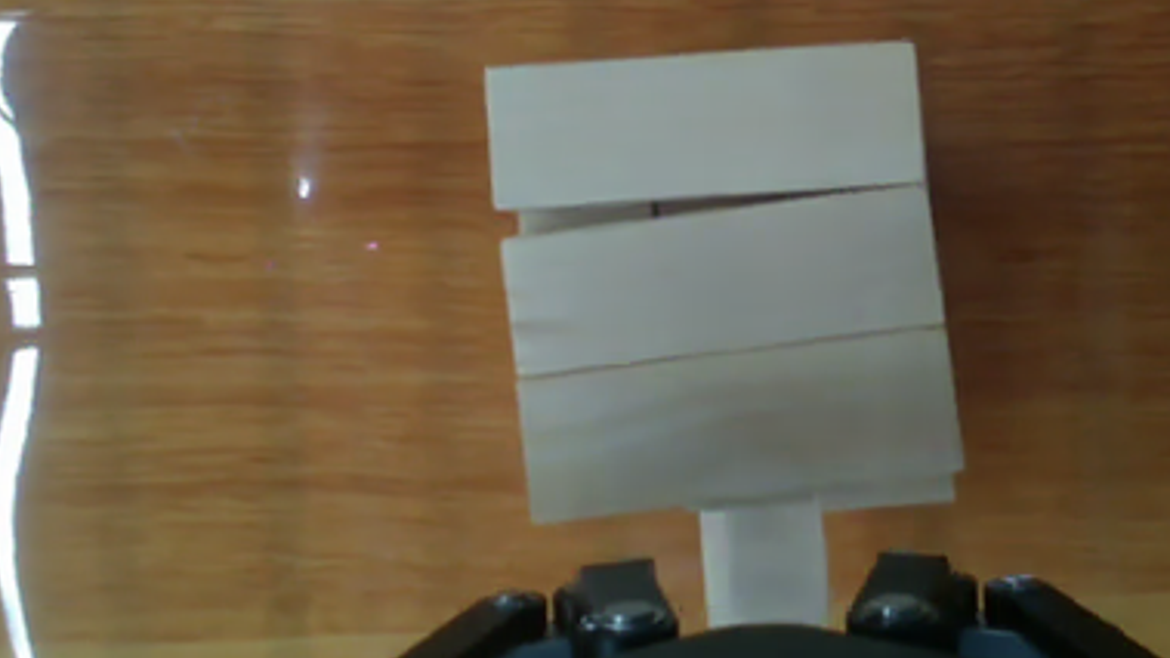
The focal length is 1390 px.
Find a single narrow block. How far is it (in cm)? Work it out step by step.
Position in the image: (764, 569)
Opposite edges: (706, 571), (826, 561)
Span in the image = sqrt((826 - 706)^2 + (571 - 561)^2) = 120 px
True span ≈ 2.4 cm
Distance = focal length * true span / span in the image = 1390 * 2.4 / 120 = 27.8 cm
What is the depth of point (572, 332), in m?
0.241
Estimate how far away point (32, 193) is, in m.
0.343
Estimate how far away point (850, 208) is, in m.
0.242
